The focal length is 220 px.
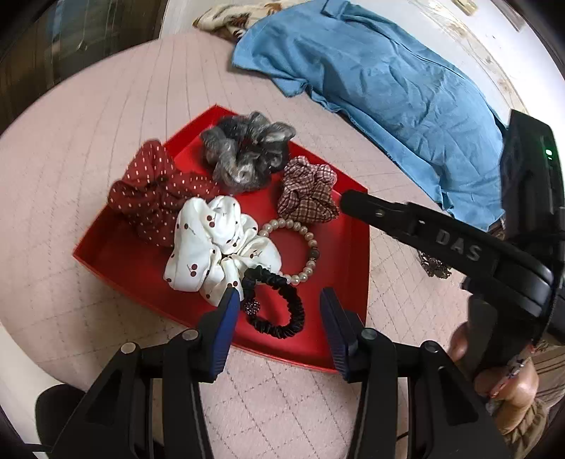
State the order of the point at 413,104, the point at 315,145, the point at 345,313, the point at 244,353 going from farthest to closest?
1. the point at 413,104
2. the point at 315,145
3. the point at 244,353
4. the point at 345,313

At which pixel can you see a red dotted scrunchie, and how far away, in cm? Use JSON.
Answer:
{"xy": [155, 190], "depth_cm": 14.1}

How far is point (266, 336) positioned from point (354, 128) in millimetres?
489

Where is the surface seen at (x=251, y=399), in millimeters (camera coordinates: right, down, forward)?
(-23, 130, 137)

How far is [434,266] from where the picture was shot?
308 mm

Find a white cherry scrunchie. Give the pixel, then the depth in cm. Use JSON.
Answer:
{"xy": [215, 247], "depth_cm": 14.5}

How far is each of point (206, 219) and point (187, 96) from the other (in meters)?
0.28

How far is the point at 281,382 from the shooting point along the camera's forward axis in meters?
0.15

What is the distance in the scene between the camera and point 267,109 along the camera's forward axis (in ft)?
1.09

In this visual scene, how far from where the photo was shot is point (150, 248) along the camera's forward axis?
0.15 m

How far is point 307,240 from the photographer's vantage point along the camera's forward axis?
0.23 metres

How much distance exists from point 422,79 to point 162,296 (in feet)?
2.37

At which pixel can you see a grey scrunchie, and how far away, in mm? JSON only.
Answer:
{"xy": [244, 151], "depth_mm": 202}

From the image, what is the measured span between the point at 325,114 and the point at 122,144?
1.343 ft

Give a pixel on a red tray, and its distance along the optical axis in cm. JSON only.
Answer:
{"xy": [348, 247], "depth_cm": 25.2}

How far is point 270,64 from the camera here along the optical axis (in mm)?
401

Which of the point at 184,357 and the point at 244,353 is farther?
the point at 244,353

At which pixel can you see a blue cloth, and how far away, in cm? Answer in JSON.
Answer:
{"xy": [371, 77], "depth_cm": 38.0}

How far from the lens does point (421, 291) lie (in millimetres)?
291

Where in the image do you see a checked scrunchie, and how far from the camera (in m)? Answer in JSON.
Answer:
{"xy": [307, 190], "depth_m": 0.222}

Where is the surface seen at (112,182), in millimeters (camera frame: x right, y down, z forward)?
(-168, -55, 165)

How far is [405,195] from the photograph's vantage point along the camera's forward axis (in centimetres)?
40.4

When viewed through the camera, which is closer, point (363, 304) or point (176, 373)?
point (176, 373)
